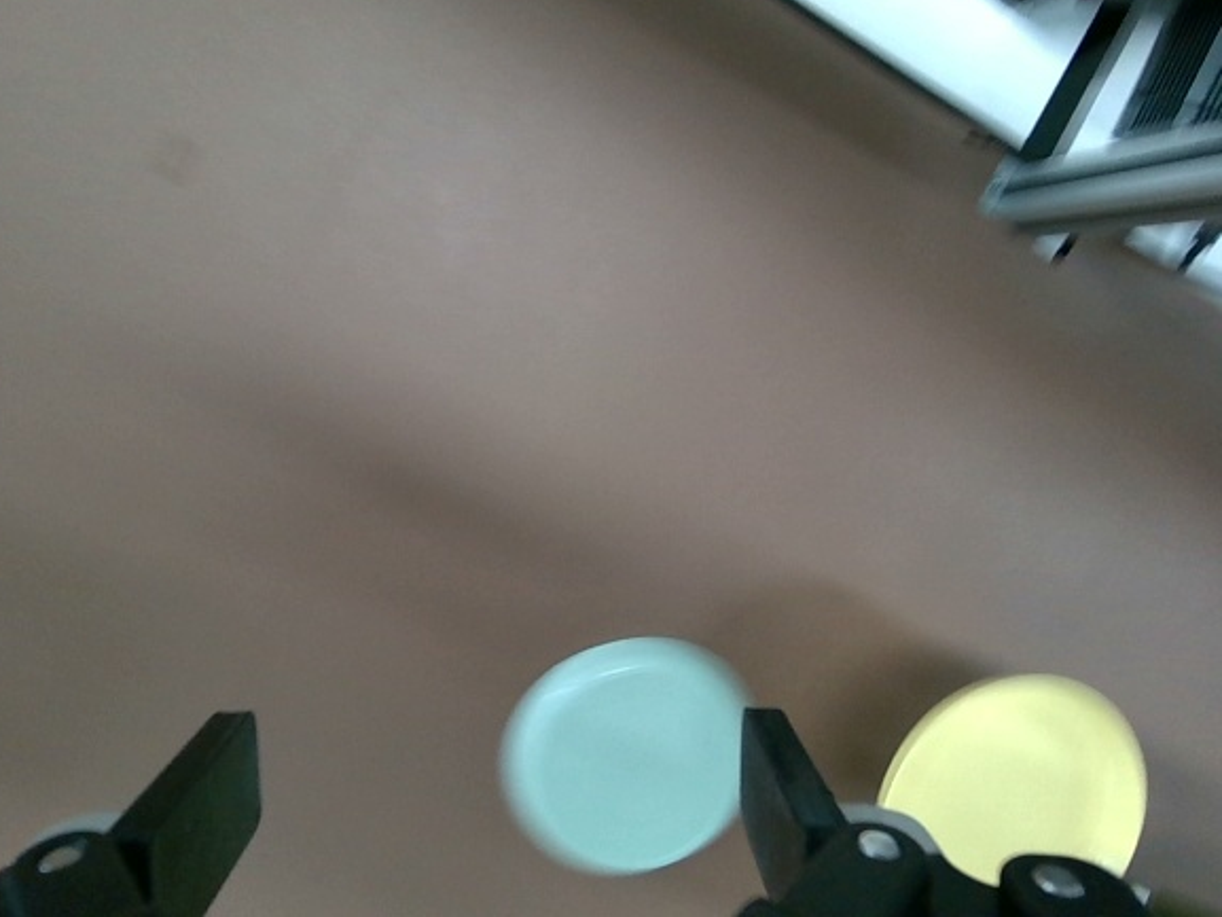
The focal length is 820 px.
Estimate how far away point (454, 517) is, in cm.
56.4
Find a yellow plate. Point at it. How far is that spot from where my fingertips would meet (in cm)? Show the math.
Where the fingertips would meet: at (499, 728), depth ≈ 16.4 cm
Yellow plate: at (1017, 767), depth ≈ 60.4 cm
Ahead = object depth − fingertip depth = 60.4 − 16.4 = 44.0 cm
Right of the fingertips ≈ 35.7 cm
Down from the fingertips ≈ 19.8 cm
Straight-line distance = √(ahead² + right² + down²) = √(44.0² + 35.7² + 19.8²) = 60.0 cm
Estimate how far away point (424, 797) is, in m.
0.59
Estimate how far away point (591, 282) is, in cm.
55.2
